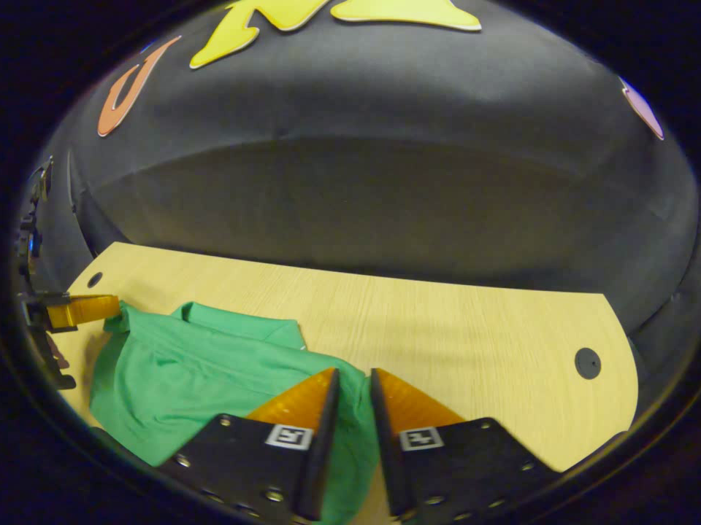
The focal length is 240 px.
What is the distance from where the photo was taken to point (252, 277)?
11.05 inches

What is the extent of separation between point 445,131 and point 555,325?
11.10 inches

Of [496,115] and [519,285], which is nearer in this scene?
[496,115]

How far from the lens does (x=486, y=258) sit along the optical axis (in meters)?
0.25

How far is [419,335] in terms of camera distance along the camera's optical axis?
209 millimetres

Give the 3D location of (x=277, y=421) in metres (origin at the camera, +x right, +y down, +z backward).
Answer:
(-0.031, 0.074, -0.072)

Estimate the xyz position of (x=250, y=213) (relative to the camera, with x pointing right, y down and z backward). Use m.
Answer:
(-0.122, -0.069, -0.263)

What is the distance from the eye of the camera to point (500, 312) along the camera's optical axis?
0.744ft

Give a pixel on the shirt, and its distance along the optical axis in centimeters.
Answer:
(197,364), 16.4 centimeters

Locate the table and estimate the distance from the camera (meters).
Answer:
(476,335), 0.203 meters

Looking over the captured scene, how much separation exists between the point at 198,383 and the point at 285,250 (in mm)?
209

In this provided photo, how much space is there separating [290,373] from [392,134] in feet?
0.80

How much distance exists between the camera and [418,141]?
6.89 inches

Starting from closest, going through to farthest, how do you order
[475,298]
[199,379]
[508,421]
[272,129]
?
[508,421] < [199,379] < [272,129] < [475,298]

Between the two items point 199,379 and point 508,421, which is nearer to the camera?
point 508,421

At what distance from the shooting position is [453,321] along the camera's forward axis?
0.22 metres

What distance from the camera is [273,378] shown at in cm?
16.2

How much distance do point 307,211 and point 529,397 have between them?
1.039 feet

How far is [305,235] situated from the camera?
0.27m
